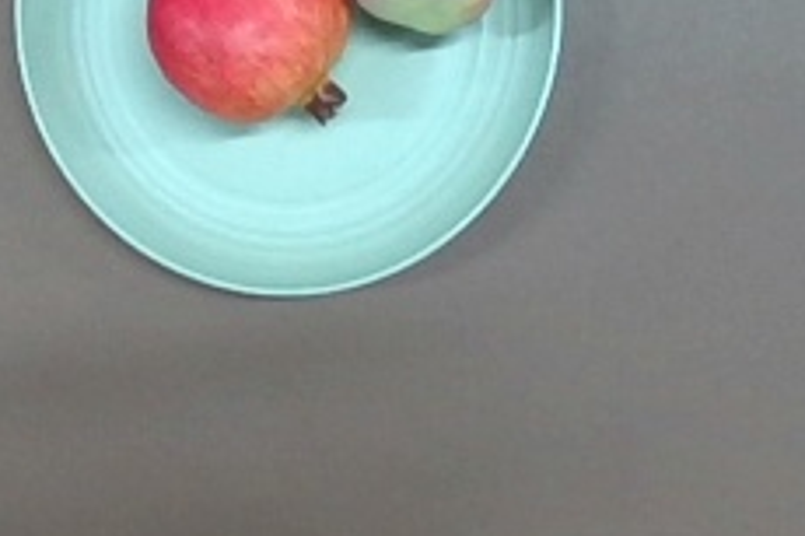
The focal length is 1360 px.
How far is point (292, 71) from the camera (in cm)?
52.3
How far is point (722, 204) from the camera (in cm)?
58.1
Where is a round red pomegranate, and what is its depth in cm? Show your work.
Position in the image: (243, 5)
Endpoints: (148, 21), (348, 21)
Size in the image = 348 - 148 = 200 px
Real size ~ 7.7 cm
Distance from the camera = focal length * real size / size in the image = 1360 * 7.7 / 200 = 52.4 cm
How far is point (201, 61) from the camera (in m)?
0.520
